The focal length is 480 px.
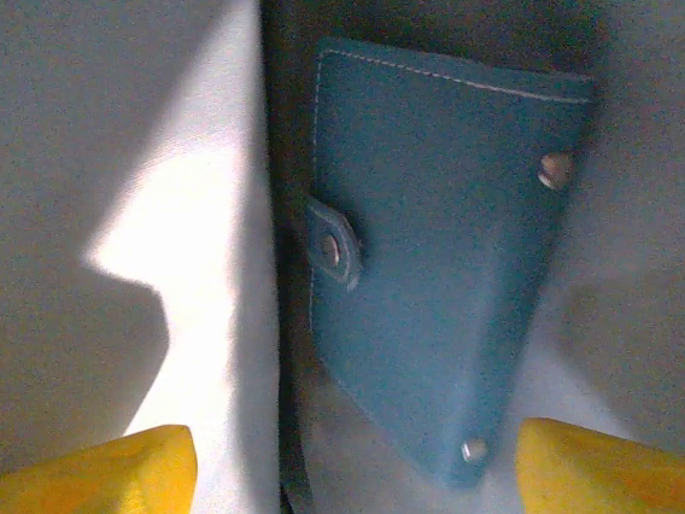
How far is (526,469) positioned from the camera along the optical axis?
0.284 ft

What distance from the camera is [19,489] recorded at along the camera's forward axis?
0.07 m

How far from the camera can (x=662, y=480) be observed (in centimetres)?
6.6

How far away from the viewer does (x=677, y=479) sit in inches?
2.61

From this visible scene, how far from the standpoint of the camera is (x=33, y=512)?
0.06m

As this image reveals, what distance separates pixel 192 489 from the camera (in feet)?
0.29

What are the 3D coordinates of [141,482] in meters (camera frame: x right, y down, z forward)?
(-0.030, 0.034, 0.071)

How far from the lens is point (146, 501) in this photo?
0.237 ft

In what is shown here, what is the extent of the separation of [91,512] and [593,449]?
0.07 m

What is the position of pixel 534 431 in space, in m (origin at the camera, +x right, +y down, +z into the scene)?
(0.034, 0.031, 0.083)

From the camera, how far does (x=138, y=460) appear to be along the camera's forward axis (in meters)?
0.07

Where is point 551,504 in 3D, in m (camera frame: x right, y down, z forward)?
(0.035, 0.041, 0.077)

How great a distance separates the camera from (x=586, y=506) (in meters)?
0.07
